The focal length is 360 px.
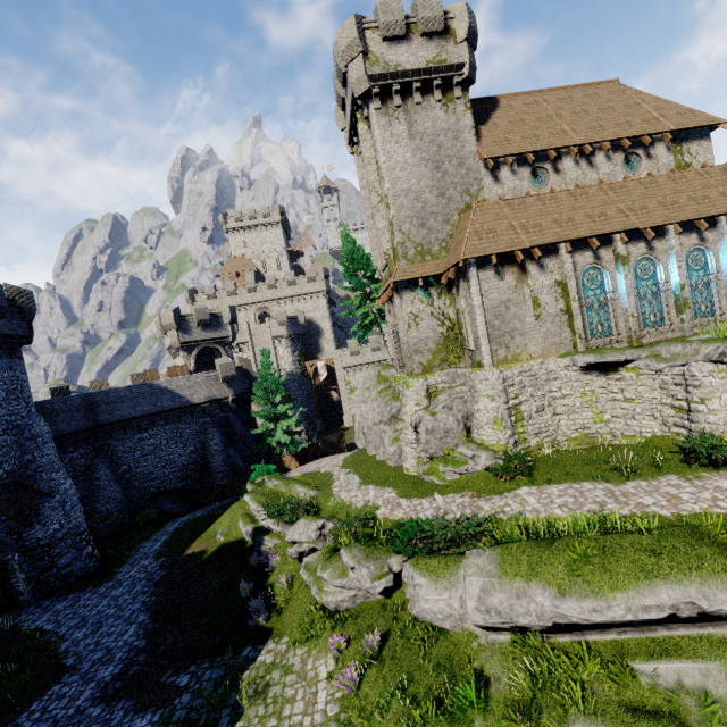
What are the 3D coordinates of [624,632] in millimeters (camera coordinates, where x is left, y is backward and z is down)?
(-5995, -8359, 6178)

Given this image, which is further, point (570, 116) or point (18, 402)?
point (570, 116)

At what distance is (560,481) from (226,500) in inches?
957

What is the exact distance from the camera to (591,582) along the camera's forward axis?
8109mm

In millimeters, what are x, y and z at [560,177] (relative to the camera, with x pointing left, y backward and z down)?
(-11810, -21781, -11129)

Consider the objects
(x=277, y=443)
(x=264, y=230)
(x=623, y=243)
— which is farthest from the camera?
(x=264, y=230)

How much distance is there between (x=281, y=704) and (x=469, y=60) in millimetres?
29735

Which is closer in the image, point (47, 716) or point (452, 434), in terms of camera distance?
point (47, 716)

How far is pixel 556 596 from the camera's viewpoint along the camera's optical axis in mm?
8391

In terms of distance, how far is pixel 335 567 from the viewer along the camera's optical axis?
13375mm

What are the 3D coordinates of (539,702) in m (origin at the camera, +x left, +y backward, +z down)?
(-3.89, -8.06, 7.52)

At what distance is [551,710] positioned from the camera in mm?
7910

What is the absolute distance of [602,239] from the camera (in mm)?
18938

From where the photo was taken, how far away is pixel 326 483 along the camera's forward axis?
71.1ft

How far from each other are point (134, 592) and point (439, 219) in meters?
25.6

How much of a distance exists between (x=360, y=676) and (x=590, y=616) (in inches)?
254

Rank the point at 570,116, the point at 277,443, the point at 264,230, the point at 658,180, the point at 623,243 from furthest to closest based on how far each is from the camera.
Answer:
the point at 264,230 > the point at 277,443 > the point at 570,116 > the point at 658,180 > the point at 623,243

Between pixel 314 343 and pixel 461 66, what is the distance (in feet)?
133

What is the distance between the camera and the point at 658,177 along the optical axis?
2061cm

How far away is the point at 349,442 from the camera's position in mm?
41688

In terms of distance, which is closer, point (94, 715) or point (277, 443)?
point (94, 715)

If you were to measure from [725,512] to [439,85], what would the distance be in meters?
23.4

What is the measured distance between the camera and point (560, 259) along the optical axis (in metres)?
18.6
